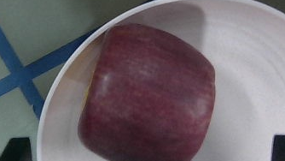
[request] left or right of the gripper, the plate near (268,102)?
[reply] Right
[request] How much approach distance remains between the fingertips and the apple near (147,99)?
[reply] Around 0.031 m
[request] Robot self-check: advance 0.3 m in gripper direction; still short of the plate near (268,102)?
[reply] No
